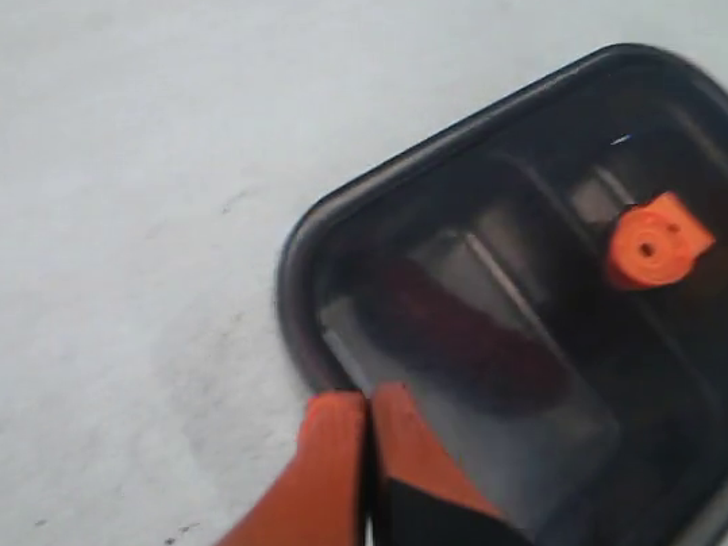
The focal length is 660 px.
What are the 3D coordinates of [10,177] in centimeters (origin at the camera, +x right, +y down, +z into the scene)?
(-13.8, -3.7, 26.0)

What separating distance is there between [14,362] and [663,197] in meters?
0.24

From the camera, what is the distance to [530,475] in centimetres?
25.6

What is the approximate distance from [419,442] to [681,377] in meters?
0.20

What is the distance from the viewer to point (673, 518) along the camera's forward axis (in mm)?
211

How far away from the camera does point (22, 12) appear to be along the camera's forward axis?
0.29 m

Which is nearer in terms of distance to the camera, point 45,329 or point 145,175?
point 45,329

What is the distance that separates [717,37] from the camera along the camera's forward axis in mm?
408

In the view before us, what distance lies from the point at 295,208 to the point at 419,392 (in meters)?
0.10

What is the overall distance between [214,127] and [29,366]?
12.3cm

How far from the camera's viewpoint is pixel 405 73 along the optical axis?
0.33 metres

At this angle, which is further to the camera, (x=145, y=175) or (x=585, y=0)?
(x=585, y=0)

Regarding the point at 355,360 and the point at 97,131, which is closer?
the point at 355,360

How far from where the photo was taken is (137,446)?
23.6 centimetres

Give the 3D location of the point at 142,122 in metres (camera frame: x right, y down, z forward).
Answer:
(-0.095, -0.064, 0.283)

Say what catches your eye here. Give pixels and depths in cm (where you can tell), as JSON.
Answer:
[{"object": "dim red sausage", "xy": [463, 345]}, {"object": "lid", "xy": [524, 142], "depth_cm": 25.6}]

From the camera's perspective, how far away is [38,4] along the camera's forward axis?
291 millimetres

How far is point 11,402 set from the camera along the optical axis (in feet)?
0.76
